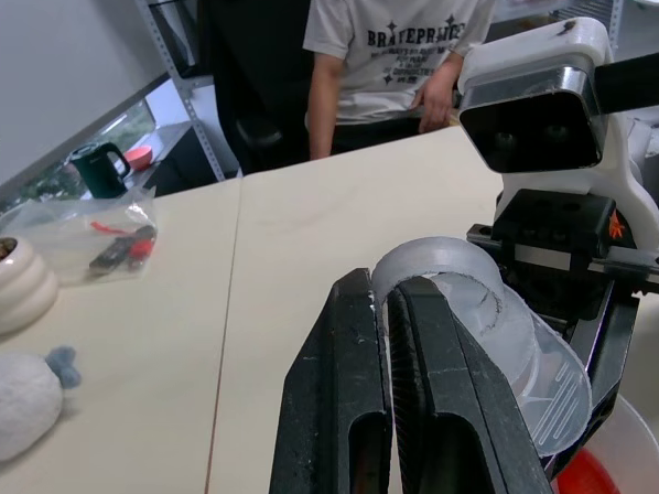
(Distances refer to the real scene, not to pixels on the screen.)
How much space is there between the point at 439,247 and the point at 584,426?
0.059 meters

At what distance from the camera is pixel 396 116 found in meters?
1.083

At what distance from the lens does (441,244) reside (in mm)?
103

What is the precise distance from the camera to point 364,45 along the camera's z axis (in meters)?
1.003

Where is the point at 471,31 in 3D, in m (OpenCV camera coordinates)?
(0.339, -0.518, 1.036)

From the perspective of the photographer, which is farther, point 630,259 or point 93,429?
point 93,429

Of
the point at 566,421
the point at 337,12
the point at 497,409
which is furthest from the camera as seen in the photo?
the point at 337,12

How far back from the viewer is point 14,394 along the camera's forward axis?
31.1 centimetres

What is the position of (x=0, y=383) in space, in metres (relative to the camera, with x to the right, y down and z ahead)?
(-0.235, 0.098, 0.311)

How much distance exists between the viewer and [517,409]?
0.063 metres

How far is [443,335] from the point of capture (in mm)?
73

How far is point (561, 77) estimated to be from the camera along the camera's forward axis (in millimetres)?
124

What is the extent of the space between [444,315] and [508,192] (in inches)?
4.51

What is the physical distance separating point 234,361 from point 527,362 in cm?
30.0

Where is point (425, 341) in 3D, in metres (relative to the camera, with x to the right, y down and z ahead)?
(0.016, 0.016, 0.071)

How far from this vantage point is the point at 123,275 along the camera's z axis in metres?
0.498

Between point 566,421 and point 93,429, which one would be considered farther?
point 93,429

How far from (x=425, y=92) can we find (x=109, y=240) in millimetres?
794

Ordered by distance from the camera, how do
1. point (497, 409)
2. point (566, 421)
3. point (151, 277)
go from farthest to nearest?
1. point (151, 277)
2. point (566, 421)
3. point (497, 409)

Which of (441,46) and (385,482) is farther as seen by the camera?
(441,46)

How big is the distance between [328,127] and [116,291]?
710 millimetres

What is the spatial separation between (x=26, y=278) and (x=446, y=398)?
51.0 cm

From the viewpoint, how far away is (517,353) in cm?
10.1
